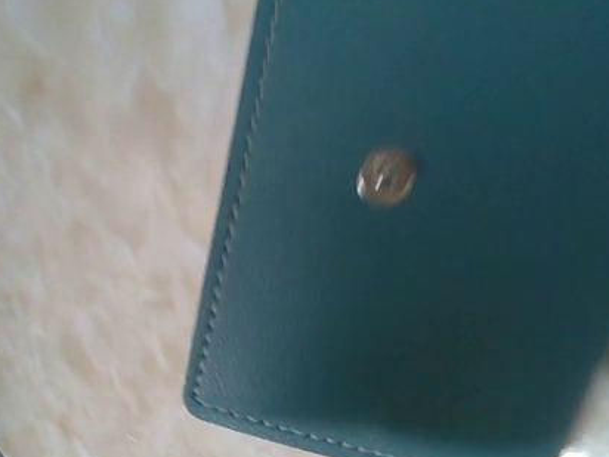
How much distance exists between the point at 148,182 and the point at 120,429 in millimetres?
101

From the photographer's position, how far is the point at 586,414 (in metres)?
0.12

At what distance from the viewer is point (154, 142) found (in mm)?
192

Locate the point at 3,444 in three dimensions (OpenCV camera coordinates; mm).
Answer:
(-161, 115, 292)

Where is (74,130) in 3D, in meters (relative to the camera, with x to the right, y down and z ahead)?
(-0.087, -0.037, 0.220)

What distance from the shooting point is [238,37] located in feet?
0.55

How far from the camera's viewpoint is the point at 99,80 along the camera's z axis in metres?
0.21

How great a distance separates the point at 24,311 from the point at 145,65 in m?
0.14

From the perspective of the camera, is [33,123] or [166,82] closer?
[166,82]

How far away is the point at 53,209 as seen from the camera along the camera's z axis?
235 mm

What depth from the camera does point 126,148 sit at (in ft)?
0.66

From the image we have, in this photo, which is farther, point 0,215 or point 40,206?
point 0,215

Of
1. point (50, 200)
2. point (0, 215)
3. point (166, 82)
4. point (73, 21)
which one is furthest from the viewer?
point (0, 215)

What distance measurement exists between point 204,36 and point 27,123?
0.11 m

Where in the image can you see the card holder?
[438,219]

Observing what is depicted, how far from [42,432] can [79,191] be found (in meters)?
0.12

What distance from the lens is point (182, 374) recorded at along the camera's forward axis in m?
0.20

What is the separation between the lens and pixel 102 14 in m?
0.20
